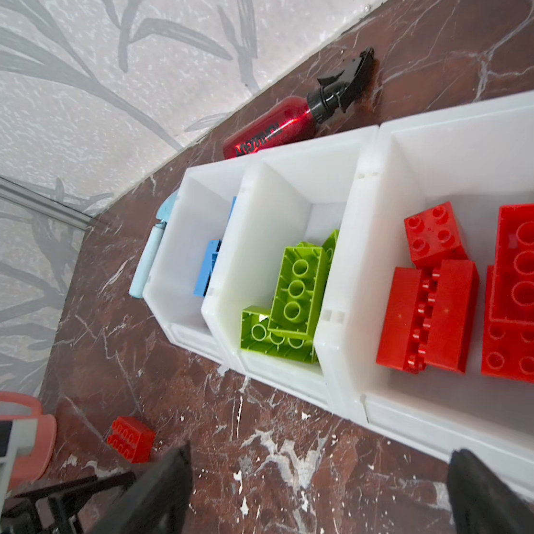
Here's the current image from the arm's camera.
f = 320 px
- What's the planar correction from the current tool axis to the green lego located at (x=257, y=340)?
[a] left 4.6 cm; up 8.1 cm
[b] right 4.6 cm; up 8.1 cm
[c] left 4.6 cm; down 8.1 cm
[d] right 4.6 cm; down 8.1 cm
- c
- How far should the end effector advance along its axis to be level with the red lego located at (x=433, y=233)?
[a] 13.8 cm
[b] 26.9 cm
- a
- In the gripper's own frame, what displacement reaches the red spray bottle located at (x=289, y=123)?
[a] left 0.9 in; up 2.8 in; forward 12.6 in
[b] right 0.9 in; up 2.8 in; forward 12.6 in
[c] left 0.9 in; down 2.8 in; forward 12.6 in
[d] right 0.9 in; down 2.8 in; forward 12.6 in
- a
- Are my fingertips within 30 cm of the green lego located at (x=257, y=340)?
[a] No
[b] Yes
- b
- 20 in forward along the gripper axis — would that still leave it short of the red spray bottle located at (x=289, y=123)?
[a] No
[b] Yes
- a
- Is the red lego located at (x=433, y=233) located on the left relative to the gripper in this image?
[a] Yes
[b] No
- b
